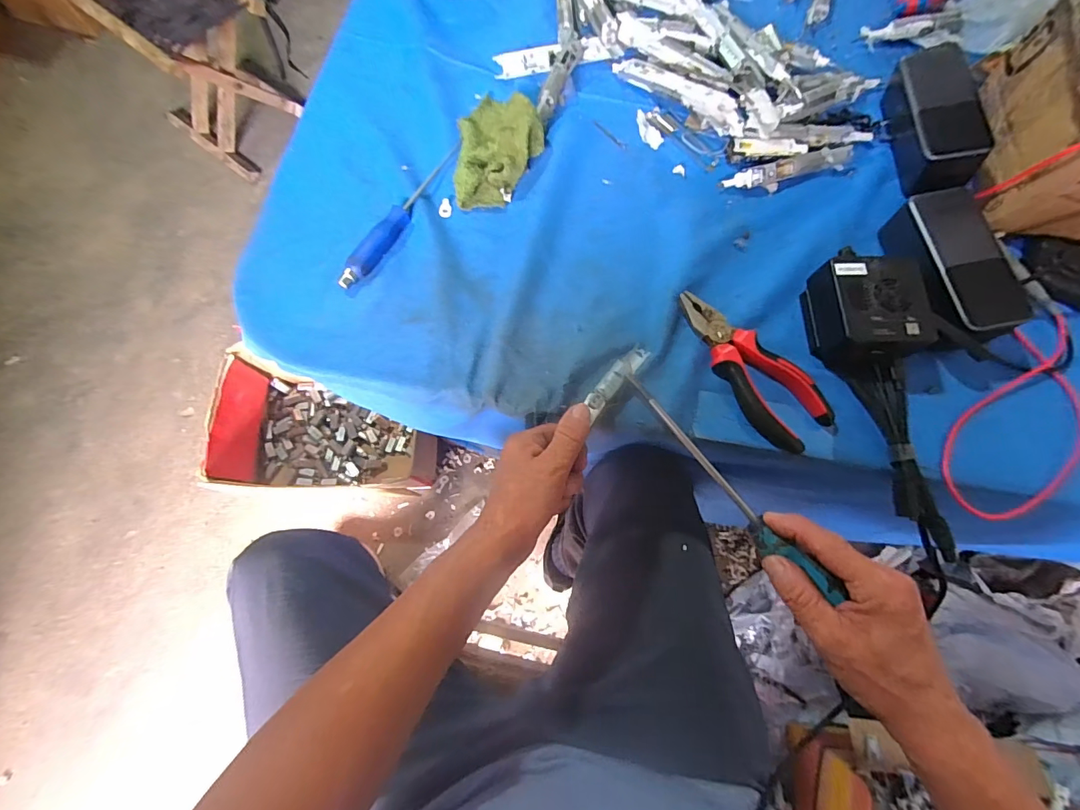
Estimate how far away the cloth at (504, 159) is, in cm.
44.9
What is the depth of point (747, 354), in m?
0.386
